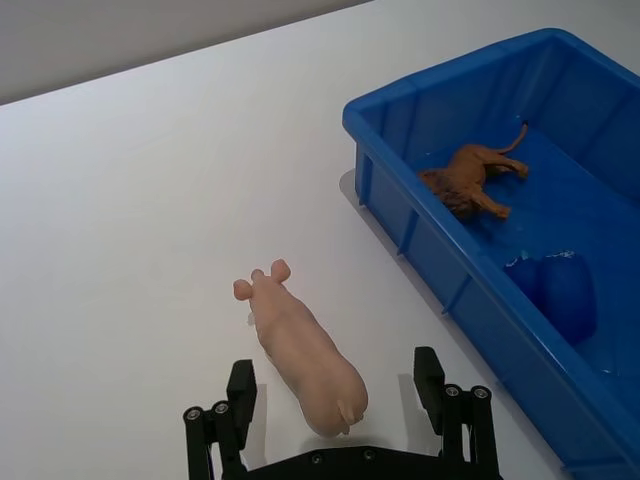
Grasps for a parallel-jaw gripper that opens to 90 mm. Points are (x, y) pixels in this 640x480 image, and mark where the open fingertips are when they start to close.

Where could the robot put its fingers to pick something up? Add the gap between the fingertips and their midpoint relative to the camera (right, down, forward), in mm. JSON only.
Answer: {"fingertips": [[250, 379], [340, 328]], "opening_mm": 51, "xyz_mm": [-12, 59, 196]}

